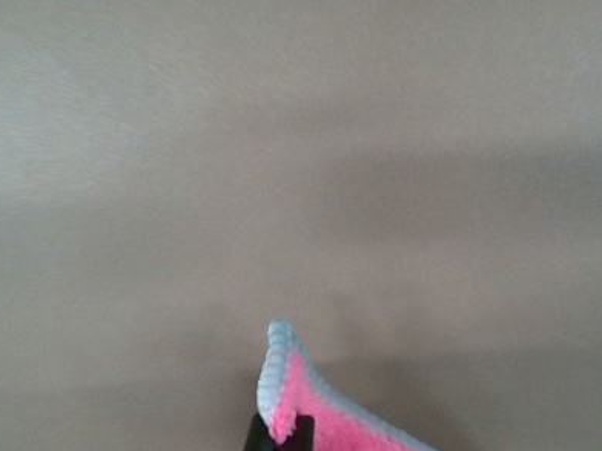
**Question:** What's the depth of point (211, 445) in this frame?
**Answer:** Roughly 21.4 cm

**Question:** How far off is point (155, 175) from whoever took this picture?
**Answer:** Roughly 20.2 cm

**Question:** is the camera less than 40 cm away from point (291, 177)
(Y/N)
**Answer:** Y

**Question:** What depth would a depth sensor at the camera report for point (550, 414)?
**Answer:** Roughly 20.6 cm

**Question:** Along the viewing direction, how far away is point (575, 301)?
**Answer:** Roughly 20.0 cm

